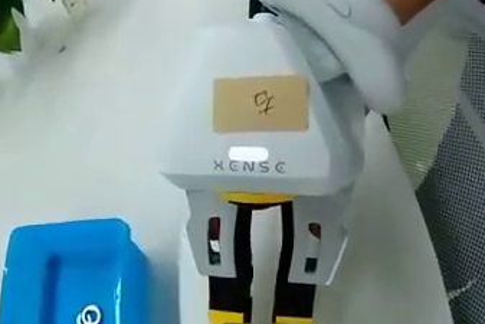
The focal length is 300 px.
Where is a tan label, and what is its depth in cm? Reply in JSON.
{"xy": [264, 102], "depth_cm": 7.9}
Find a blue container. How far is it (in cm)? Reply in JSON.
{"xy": [72, 318], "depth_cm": 20.5}
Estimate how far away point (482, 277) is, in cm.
21.7
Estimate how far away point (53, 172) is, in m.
0.291
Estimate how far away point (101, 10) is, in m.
0.522
